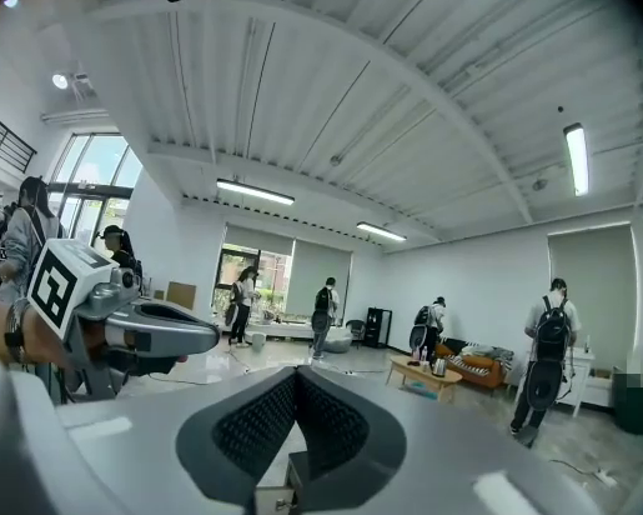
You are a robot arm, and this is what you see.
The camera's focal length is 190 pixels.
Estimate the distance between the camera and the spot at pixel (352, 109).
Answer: 5.2 ft
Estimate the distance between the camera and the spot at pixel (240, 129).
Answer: 6.1 ft
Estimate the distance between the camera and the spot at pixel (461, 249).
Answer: 12.0 ft
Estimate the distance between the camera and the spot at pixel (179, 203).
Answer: 11.6 ft
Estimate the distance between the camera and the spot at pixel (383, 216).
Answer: 11.0 ft
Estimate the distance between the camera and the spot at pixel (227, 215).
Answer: 13.4 ft
